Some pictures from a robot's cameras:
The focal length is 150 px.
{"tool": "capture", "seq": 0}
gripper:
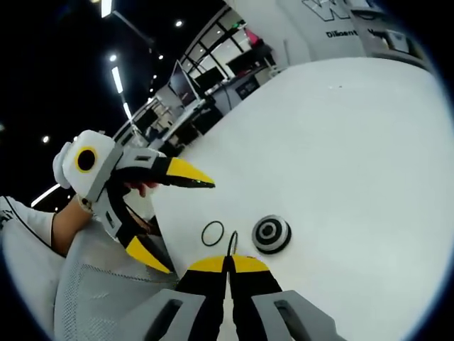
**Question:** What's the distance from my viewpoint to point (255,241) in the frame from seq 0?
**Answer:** About 15.2 centimetres from the camera.

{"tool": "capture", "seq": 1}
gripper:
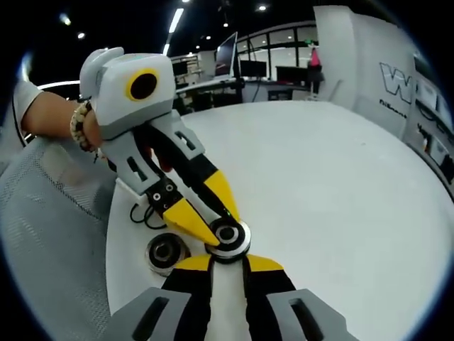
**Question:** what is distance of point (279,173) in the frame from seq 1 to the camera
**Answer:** 21.5 centimetres.

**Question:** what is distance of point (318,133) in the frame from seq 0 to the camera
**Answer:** I'd say 22.8 centimetres.

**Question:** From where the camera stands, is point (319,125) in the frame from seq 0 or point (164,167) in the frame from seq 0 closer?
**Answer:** Point (164,167) in the frame from seq 0 is closer to the camera.

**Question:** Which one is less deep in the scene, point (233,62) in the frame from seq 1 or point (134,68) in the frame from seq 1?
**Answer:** That would be point (134,68) in the frame from seq 1.

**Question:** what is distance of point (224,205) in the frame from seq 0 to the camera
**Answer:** Maybe 25.0 centimetres.

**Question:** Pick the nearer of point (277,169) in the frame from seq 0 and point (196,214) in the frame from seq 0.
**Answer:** That's point (277,169) in the frame from seq 0.

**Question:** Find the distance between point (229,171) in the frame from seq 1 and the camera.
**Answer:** 22.5 centimetres from the camera.

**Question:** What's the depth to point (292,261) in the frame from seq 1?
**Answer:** The depth is 11.5 centimetres.

